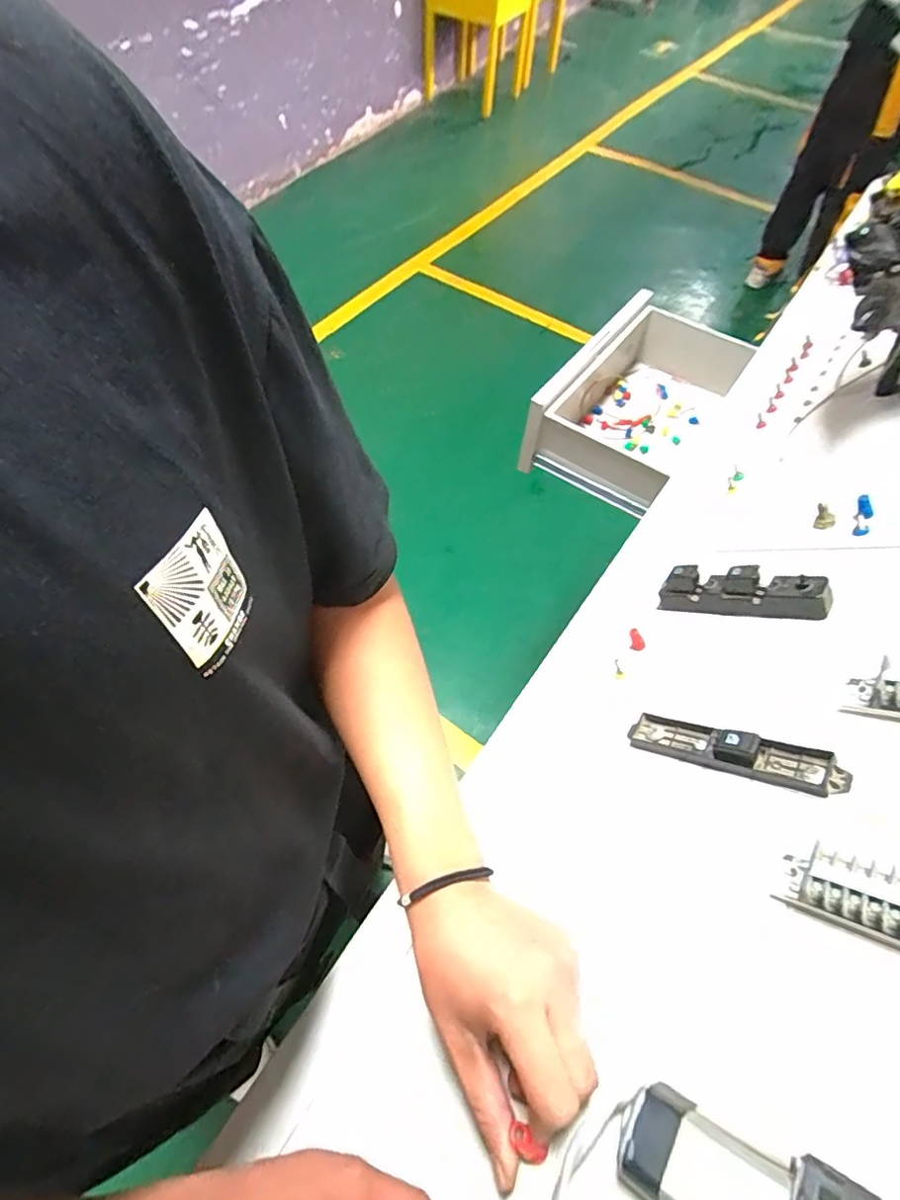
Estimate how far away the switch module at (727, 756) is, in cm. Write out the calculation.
Edge pixels: (630, 728), (852, 781)
Real size ≈ 16.0 cm
Size in the image = √((852 - 630)² + (781 - 728)²) = 228 px
Focal length ≈ 560 px
Depth = focal length · real size / size in the image = 560 · 16.0 / 228 = 39.3 cm
